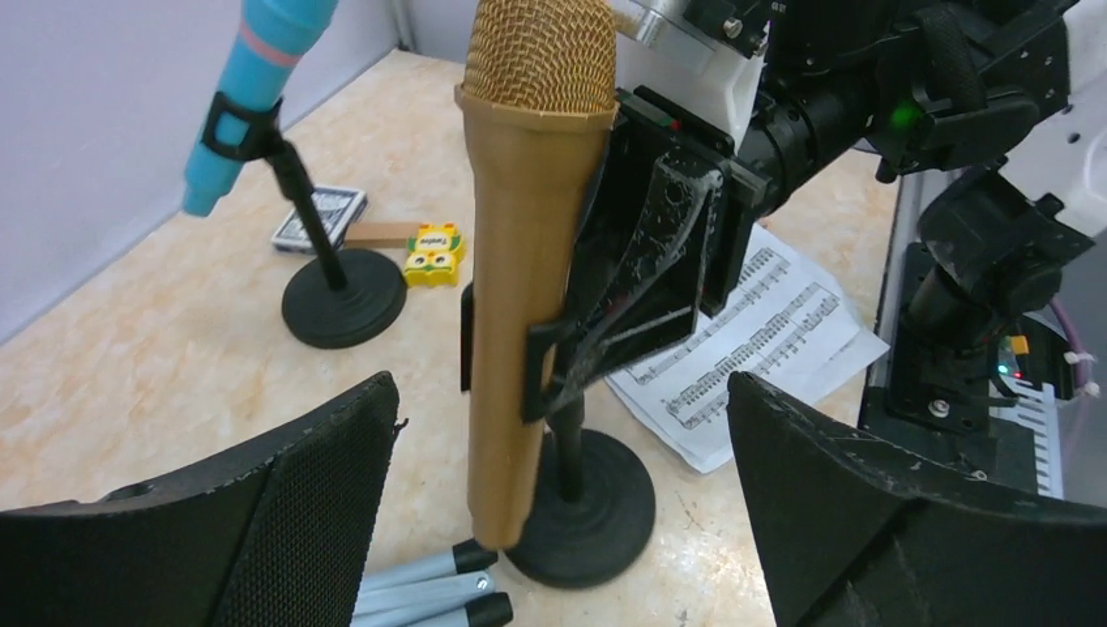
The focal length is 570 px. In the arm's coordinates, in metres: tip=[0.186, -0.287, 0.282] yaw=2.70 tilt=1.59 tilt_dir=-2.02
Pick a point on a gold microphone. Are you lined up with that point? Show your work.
Gold microphone: pixel (535, 90)
Spot straight below the gripper: below the picture
Gap right in the picture ≈ -0.004 m
Gap up in the picture ≈ 0.060 m
Picture right, in the arm's axes = (cos(yaw), sin(yaw)) = (cos(2.70), sin(2.70)) = (-0.904, 0.427)
Picture up, in the arm's axes = (-sin(yaw), cos(yaw)) = (-0.427, -0.904)
Move = gap right · picture right + gap up · picture up = -0.004 · (-0.904, 0.427) + 0.060 · (-0.427, -0.904) = (-0.022, -0.056) m
New position = tip + move = (0.186, -0.287) + (-0.022, -0.056) = (0.164, -0.343) m
Length of the move = √((-0.022)² + (-0.056)²) = 0.060 m
Lined up (within 0.02 m)? 0.060 ≥ 0.02, so no
